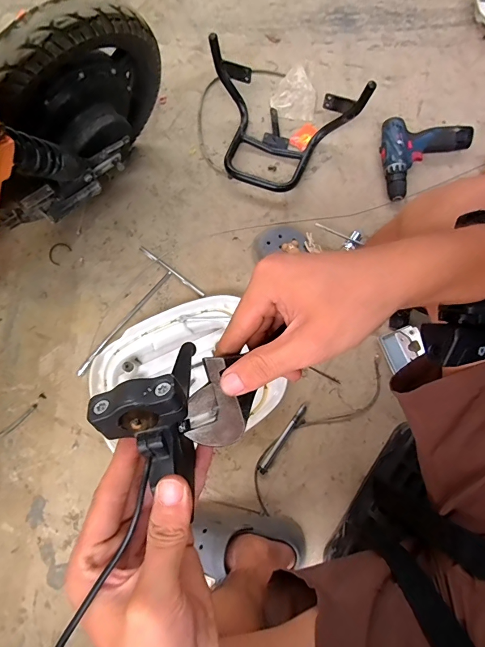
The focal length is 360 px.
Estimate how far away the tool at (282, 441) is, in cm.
67.7
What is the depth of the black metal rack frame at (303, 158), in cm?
76.1
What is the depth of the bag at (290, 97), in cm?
86.0
